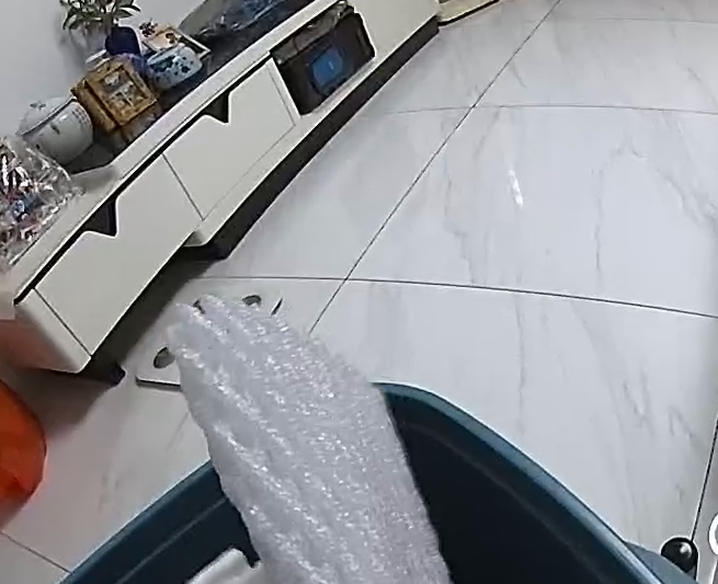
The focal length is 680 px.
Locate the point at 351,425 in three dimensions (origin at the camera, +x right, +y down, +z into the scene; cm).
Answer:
(-0.1, 2.5, 12.6)

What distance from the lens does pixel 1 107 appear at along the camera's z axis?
4.898 feet

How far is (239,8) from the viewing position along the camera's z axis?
1923 millimetres

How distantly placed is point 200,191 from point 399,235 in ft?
1.64

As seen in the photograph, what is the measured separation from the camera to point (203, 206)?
1.63 m

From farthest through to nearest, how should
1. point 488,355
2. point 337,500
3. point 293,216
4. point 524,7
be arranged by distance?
point 524,7 > point 293,216 > point 488,355 > point 337,500

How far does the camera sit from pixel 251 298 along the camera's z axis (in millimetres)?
1512

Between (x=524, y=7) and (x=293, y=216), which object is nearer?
(x=293, y=216)

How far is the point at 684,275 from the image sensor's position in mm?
1129

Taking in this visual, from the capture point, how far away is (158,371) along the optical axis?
4.660 feet

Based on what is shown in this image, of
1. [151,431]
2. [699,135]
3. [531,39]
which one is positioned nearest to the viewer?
[151,431]

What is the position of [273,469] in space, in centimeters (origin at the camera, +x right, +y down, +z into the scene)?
(-1.5, 3.0, 11.0)

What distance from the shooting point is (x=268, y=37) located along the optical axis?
178.4 centimetres

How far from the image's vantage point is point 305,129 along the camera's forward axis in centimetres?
192.1

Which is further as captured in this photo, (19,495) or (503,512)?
(19,495)

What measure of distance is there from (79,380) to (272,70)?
0.96 meters

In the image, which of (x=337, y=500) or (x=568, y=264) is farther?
(x=568, y=264)

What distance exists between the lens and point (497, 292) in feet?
4.10

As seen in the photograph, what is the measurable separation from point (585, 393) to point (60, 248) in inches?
40.95

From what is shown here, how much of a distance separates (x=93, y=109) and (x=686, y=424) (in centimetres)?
145.7

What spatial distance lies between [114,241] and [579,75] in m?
1.38

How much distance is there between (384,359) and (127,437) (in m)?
0.55

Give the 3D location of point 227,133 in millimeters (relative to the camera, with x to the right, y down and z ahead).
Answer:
(-329, -419, 1676)
